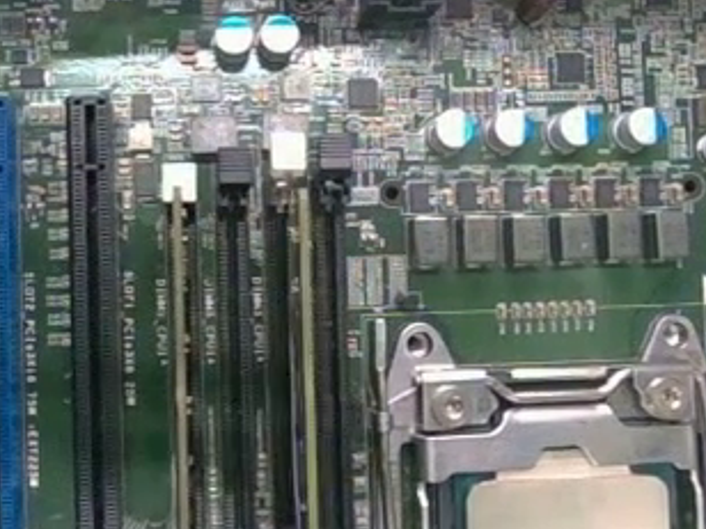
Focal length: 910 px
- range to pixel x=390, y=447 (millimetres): 194
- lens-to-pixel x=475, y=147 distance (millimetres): 199
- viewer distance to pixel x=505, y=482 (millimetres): 193
